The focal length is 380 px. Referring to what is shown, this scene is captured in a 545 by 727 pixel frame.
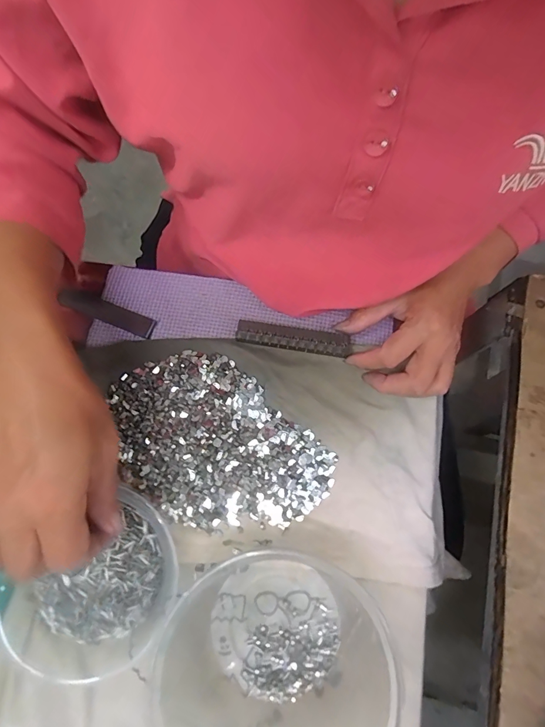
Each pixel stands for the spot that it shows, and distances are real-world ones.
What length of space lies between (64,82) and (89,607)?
34.6 cm

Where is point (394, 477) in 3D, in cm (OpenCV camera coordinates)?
(9.8, 9.2, 30.5)

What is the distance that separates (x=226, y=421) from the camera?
1.018 ft

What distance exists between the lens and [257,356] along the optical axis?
1.083ft

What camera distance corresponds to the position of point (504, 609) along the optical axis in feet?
0.844

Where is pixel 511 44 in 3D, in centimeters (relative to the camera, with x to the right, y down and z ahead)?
(9.6, -12.9, 15.2)

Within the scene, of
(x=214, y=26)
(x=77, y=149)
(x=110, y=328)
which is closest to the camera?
(x=214, y=26)

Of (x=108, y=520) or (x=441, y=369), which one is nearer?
(x=108, y=520)

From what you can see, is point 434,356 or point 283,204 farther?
point 434,356

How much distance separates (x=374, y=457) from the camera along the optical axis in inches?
12.10

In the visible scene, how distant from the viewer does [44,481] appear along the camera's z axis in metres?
0.180

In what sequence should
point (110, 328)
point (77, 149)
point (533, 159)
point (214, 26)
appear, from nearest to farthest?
1. point (214, 26)
2. point (533, 159)
3. point (77, 149)
4. point (110, 328)

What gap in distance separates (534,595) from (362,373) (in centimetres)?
19.3

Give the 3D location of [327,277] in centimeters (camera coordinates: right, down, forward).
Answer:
(4.3, -6.7, 29.5)

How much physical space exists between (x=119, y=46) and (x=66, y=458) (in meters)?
0.218

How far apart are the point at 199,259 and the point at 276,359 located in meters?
0.127

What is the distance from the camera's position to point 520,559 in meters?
0.263

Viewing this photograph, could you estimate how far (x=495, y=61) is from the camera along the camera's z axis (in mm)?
157

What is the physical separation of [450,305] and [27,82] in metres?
0.315

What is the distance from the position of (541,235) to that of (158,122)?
315 millimetres

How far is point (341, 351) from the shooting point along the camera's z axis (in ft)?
1.057

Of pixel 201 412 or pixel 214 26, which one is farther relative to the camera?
pixel 201 412

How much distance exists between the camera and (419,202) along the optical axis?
0.220m
